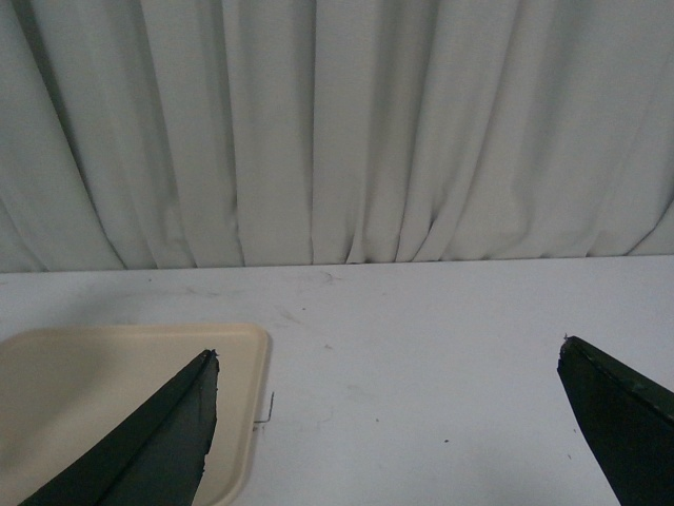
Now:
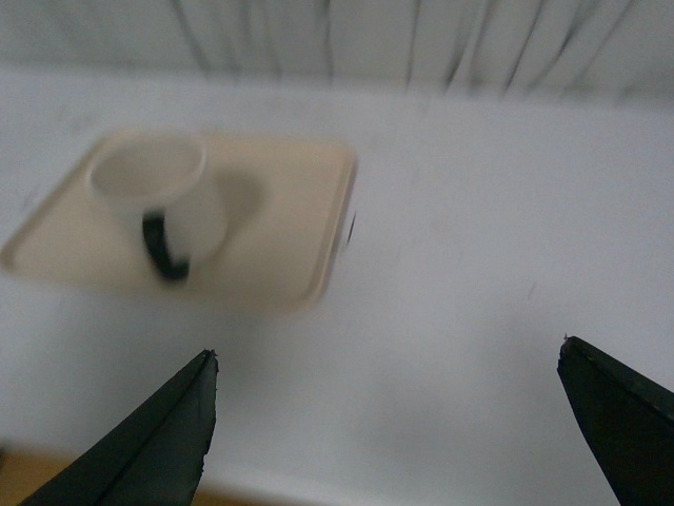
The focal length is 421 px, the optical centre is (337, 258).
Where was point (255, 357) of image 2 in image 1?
out of view
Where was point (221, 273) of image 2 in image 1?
hidden
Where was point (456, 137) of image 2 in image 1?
[358, 308]
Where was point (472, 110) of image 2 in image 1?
[368, 283]
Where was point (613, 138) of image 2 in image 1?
[485, 295]
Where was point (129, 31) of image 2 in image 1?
[47, 241]
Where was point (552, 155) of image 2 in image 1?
[440, 314]
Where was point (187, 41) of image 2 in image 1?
[106, 246]
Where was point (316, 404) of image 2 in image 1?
out of view
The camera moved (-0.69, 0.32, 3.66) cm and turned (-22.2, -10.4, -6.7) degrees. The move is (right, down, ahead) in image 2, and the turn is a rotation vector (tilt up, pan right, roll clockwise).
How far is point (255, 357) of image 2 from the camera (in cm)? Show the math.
Match in image 1: out of view, so can't triangulate
Estimated depth ≈ 31.7 cm
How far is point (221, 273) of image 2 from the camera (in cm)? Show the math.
Match in image 1: hidden, so can't triangulate
Estimated depth ≈ 36.9 cm
